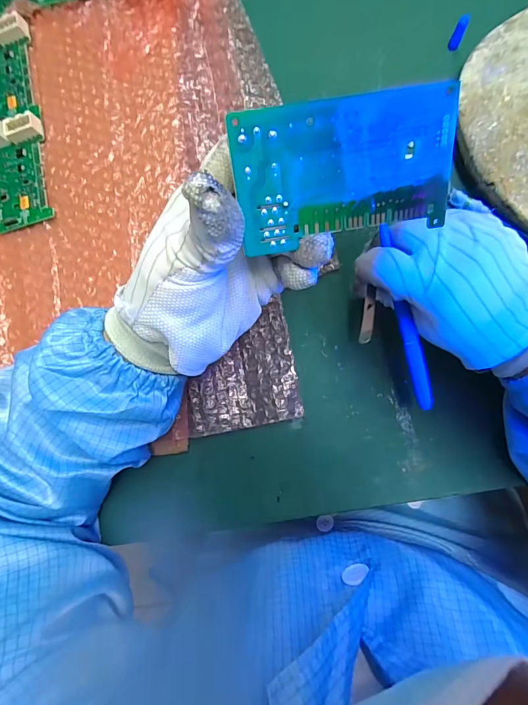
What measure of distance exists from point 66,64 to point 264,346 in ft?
1.041

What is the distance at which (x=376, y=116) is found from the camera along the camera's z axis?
16.3cm

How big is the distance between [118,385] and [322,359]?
0.540 ft

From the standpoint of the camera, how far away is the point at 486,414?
307 millimetres

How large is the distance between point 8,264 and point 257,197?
28.2cm

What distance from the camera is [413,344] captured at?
0.267 m

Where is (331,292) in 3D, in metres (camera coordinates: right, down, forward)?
(0.057, -0.050, 0.324)

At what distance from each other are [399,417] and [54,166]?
370 millimetres

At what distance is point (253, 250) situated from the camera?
0.184 m

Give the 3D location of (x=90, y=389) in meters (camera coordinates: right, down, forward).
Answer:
(-0.105, 0.023, 0.232)

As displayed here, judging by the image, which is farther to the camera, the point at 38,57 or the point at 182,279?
the point at 38,57

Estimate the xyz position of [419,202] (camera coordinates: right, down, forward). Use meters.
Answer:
(0.074, -0.071, 0.183)

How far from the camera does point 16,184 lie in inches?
13.53

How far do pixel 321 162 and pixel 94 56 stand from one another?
1.023 ft

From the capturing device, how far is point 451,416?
309mm

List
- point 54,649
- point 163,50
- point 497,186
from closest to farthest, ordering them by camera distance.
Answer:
point 54,649 < point 497,186 < point 163,50

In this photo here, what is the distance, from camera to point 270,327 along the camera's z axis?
12.68 inches

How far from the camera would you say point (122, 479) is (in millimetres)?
334

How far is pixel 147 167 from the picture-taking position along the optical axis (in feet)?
1.086

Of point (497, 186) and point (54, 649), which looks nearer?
point (54, 649)

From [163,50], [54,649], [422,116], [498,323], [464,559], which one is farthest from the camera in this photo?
[464,559]

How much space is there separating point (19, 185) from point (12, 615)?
0.331m
